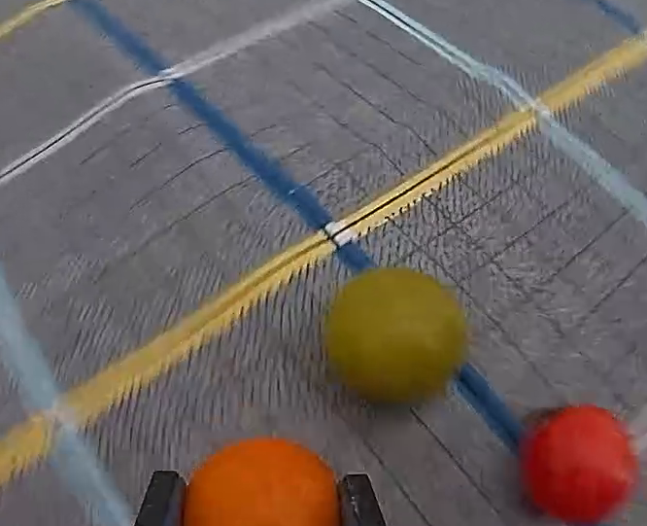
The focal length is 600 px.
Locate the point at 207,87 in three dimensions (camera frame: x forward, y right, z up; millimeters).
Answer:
(231, -45, 71)

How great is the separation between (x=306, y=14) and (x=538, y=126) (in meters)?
0.115

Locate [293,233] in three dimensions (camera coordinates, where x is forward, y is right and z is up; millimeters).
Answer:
(192, -9, 9)

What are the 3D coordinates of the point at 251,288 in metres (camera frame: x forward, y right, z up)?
(0.181, -0.022, -0.008)

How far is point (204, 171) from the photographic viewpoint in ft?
0.679

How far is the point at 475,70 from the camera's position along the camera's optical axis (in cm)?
23.8

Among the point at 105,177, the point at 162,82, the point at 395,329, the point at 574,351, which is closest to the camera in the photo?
the point at 395,329

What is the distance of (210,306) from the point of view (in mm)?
178

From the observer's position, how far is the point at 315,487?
0.105m

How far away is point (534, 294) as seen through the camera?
7.13 inches

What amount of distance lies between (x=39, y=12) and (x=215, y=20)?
10.3 centimetres

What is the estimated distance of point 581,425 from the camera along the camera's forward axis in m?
0.134

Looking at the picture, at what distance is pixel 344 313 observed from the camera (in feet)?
0.476

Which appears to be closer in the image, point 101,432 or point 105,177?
point 101,432

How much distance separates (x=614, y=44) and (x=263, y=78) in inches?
6.76

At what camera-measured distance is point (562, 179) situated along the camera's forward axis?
207 millimetres

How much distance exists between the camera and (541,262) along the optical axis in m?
0.188

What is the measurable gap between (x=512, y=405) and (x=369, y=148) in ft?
0.337

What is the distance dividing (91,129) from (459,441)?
0.176 m

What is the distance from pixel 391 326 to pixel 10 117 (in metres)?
0.191

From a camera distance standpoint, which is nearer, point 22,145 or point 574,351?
point 574,351

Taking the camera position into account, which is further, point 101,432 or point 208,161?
point 208,161

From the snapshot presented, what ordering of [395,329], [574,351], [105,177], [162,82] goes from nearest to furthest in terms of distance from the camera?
[395,329]
[574,351]
[105,177]
[162,82]
